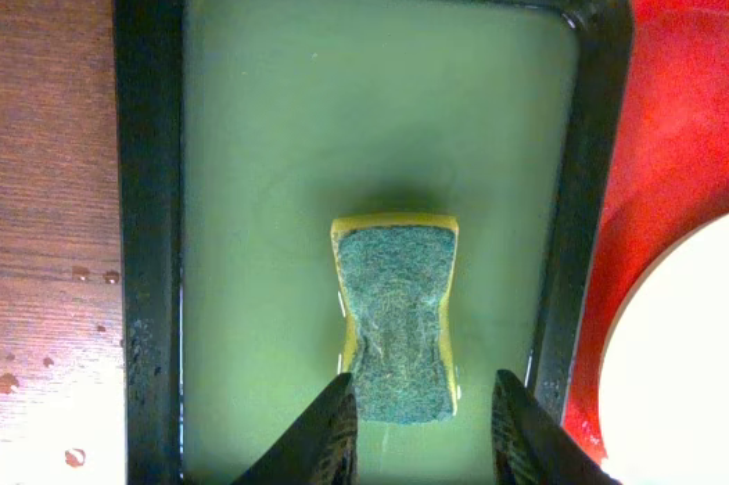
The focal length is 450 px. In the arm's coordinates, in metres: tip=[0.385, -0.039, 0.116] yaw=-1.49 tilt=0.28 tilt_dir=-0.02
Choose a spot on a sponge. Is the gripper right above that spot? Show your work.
Sponge: pixel (394, 247)
Going straight down, the gripper lands at: (421, 273)
Offset right in the image ≈ -0.011 m
Offset up in the image ≈ 0.011 m
Image right, in the arm's axes = (cos(yaw), sin(yaw)) = (cos(-1.49), sin(-1.49)) = (0.081, -0.997)
Image up, in the arm's axes = (-sin(yaw), cos(yaw)) = (0.997, 0.081)
Move = offset right × image right + offset up × image up = -0.011 × (0.081, -0.997) + 0.011 × (0.997, 0.081) = (0.010, 0.012) m
New position = tip + move = (0.385, -0.039) + (0.010, 0.012) = (0.395, -0.027) m
Length of the move = √(0.010² + 0.012²) = 0.016 m
Lined up (within 0.02 m)? 0.016 < 0.02, so yes
